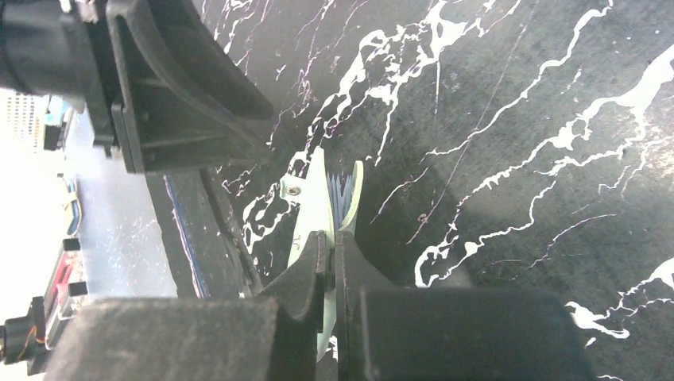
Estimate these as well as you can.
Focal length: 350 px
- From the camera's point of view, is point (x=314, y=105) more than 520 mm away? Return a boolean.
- false
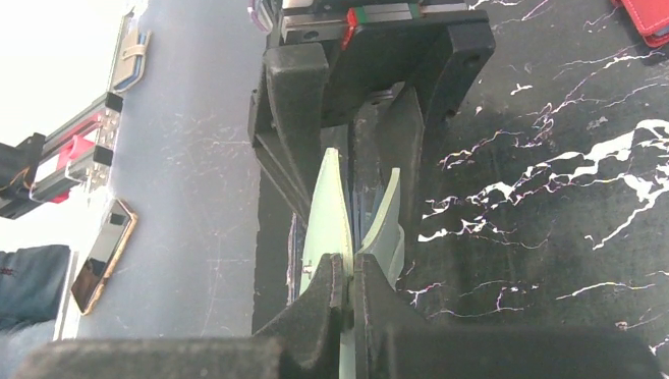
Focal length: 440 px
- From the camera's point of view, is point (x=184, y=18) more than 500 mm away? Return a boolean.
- true
